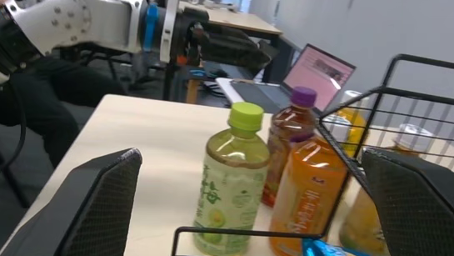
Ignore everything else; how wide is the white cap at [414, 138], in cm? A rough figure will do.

Close to 3 centimetres.

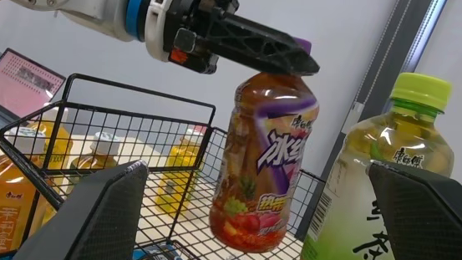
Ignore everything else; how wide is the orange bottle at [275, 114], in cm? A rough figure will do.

Close to 5 centimetres.

